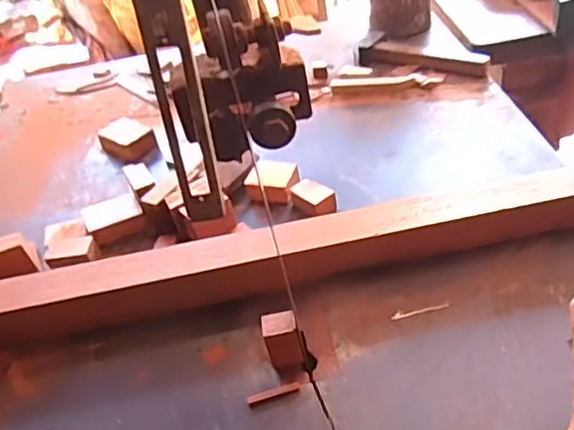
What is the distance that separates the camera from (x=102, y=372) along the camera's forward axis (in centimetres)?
66.7

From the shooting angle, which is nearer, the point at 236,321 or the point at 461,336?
the point at 461,336

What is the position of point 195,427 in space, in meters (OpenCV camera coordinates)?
(-0.087, 0.210, 0.590)

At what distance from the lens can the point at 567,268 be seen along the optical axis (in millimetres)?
641

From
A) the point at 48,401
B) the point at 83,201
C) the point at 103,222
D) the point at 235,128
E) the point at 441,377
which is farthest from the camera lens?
the point at 83,201

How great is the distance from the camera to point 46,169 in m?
1.018

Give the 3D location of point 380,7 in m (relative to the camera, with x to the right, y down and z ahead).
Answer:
(0.182, -0.389, 1.154)

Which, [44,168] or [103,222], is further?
[44,168]

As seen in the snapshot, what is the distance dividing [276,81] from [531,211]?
35.0 centimetres

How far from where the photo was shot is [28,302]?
2.245 feet

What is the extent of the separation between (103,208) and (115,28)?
1905 millimetres

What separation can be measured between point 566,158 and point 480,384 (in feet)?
4.410

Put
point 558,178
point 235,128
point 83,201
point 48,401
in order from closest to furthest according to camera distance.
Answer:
1. point 235,128
2. point 48,401
3. point 558,178
4. point 83,201

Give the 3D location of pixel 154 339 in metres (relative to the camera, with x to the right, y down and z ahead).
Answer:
(-0.146, 0.144, 0.698)

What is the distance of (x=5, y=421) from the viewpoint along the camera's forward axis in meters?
0.638

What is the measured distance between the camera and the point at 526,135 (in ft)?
2.859

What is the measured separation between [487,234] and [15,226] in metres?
0.645

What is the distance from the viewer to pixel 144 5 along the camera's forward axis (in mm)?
290

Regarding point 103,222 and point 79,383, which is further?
point 103,222

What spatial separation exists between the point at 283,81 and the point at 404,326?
0.298 meters

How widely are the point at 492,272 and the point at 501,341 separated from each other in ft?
0.307

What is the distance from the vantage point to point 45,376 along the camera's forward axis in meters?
0.675

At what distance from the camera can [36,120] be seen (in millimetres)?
1154
